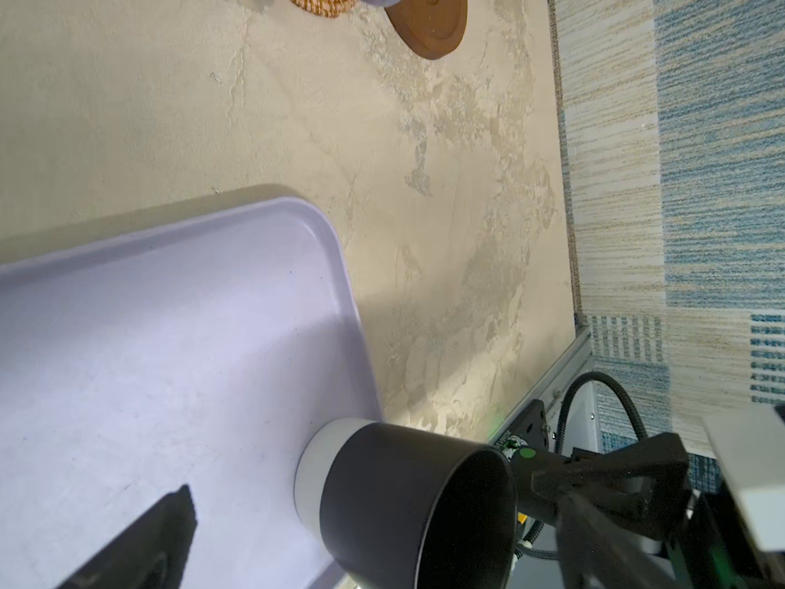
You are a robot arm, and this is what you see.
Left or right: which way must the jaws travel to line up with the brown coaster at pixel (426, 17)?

right

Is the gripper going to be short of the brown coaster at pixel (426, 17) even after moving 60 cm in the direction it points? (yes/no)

no

